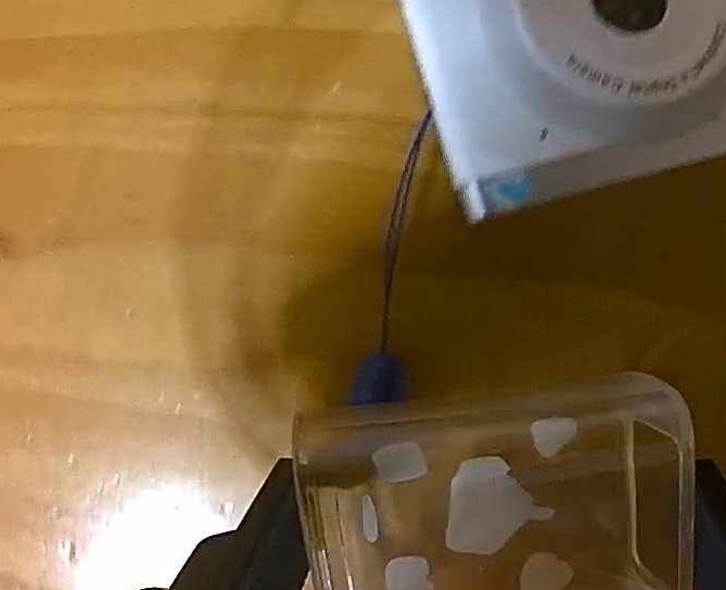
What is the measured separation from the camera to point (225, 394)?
5.07 inches

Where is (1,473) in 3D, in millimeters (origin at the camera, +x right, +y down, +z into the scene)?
(-86, 40, 136)

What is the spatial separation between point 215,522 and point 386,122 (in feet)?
0.291

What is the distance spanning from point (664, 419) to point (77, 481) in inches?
4.76

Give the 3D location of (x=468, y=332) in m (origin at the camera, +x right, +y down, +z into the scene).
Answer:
(0.020, 0.007, 0.127)

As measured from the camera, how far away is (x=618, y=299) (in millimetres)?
124

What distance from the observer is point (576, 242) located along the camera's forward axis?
124 millimetres

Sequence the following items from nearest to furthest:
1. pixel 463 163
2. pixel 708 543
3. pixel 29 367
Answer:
1. pixel 708 543
2. pixel 463 163
3. pixel 29 367

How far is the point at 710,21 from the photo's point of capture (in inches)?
4.03

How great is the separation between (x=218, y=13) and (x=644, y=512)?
12.2 cm

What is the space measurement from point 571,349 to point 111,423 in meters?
0.095

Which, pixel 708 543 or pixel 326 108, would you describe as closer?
pixel 708 543

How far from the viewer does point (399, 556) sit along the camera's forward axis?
0.108 metres

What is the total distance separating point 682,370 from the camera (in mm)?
124

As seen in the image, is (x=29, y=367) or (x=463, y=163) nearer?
(x=463, y=163)

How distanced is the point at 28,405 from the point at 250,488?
53 mm

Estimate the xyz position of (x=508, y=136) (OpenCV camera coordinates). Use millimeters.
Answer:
(24, -27, 110)

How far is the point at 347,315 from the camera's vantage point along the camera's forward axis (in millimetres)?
128

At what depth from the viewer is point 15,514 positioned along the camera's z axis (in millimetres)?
137

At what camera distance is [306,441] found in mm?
110

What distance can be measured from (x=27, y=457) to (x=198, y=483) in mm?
42

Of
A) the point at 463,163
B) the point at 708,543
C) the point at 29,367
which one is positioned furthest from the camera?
the point at 29,367

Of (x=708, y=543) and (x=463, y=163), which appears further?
(x=463, y=163)
